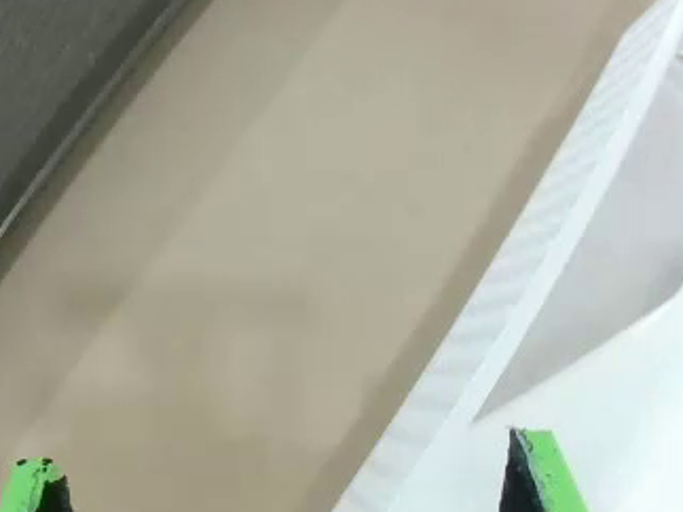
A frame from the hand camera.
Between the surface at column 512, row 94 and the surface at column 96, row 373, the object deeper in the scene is the surface at column 512, row 94.
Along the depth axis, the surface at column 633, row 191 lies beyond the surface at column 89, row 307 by 48mm.
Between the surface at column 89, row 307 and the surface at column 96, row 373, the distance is 21mm.
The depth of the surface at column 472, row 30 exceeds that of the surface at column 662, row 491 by 58mm.
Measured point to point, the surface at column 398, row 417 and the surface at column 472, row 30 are 144mm apart.
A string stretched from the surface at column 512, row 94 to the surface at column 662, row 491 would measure 150mm.
